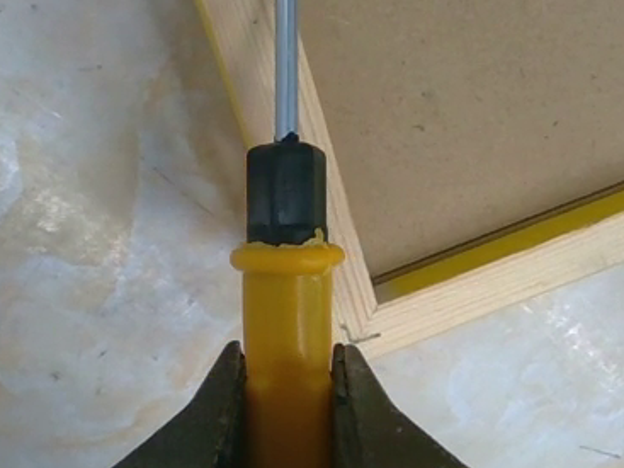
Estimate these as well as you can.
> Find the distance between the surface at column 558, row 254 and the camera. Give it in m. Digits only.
0.174
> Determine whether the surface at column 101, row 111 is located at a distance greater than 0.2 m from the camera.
no
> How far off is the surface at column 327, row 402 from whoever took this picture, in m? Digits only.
0.121
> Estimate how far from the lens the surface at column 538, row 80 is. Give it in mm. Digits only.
160
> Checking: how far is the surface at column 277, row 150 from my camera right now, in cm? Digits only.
11.8
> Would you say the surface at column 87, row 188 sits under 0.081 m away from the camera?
no
